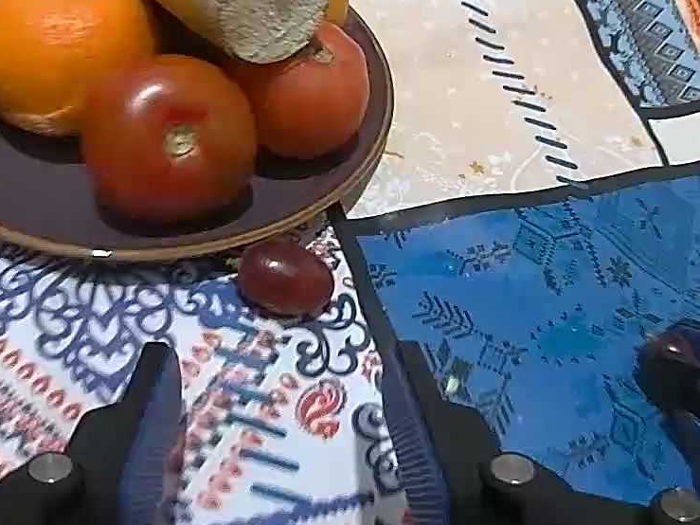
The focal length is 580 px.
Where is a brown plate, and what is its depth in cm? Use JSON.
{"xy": [17, 186], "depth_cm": 16.7}
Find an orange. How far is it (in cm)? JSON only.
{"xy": [64, 24], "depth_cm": 15.9}
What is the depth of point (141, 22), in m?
0.175
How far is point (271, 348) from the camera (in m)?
0.159
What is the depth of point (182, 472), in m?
0.129
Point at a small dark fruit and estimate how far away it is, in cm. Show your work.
Pixel: (280, 276)
Endpoints: (241, 260), (331, 293)
Size in pixels = sqrt((331 - 241)^2 + (293 - 260)^2) = 96 px
Real size ≈ 2.7 cm
Depth = focal length * real size / size in pixels = 580 * 2.7 / 96 = 16.3 cm
